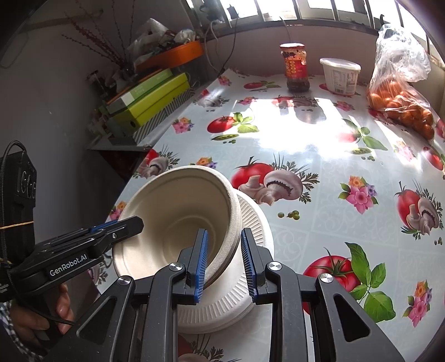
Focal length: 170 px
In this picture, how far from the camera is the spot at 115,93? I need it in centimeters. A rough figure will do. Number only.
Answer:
71
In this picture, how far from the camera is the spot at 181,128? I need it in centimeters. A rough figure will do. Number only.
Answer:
39
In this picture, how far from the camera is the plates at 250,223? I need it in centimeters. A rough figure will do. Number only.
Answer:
17
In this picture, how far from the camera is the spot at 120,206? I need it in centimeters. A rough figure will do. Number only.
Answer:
29
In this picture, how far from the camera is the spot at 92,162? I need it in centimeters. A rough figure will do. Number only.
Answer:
82
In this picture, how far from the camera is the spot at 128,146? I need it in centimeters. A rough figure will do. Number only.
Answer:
49
